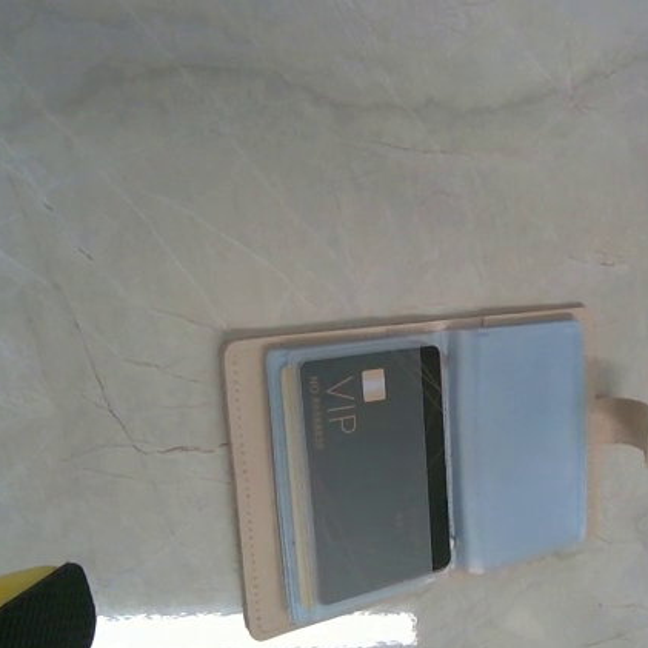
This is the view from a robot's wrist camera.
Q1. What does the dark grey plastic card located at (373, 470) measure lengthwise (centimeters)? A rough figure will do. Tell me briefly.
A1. Best guess, 9 centimetres.

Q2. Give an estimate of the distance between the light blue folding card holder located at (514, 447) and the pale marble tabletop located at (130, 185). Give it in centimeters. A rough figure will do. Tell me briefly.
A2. About 17 centimetres apart.

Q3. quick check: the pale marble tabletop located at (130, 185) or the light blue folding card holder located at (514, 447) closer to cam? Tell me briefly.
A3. The pale marble tabletop sits closer.

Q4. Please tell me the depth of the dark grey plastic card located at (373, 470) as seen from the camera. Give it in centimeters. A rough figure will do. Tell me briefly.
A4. Estimated at 21 centimetres.

